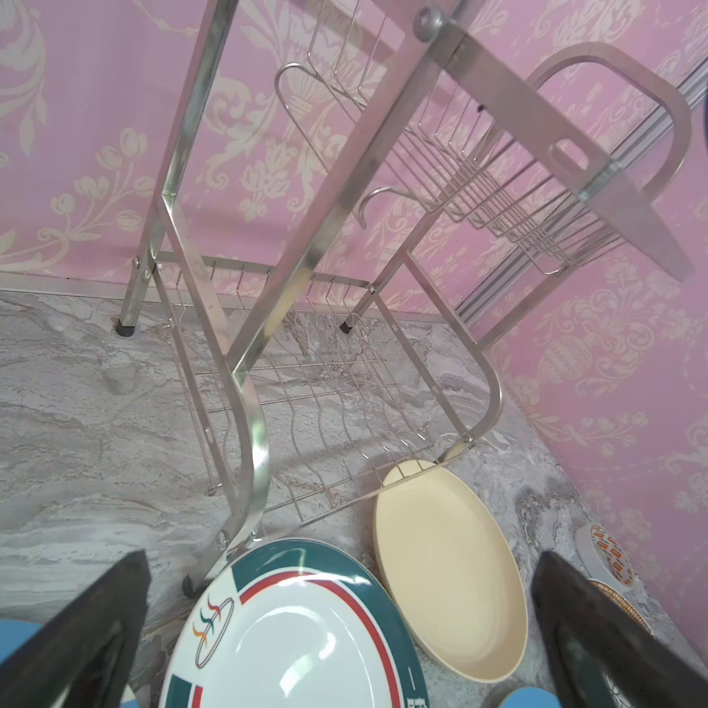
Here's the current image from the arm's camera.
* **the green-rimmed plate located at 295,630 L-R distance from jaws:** 3.2 cm to the left
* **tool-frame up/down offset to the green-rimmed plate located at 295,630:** 22.9 cm down
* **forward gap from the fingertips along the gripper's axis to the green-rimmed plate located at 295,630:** 12.0 cm
